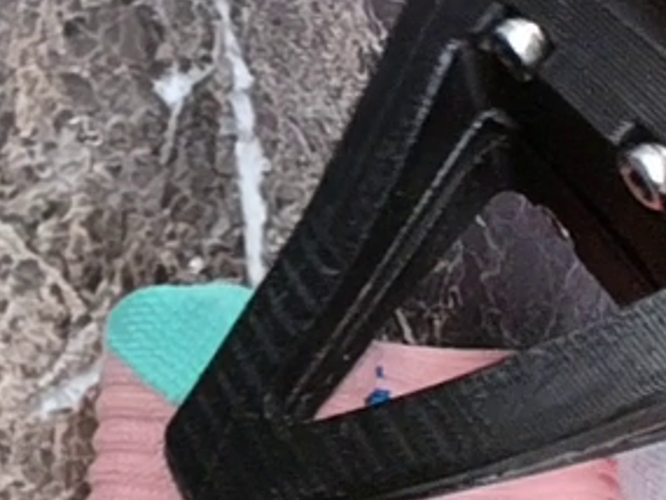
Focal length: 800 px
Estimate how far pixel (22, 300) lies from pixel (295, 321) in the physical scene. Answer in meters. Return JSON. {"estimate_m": 0.046}
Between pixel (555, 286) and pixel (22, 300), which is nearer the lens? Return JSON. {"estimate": "pixel (22, 300)"}
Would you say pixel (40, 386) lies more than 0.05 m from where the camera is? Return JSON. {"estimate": true}
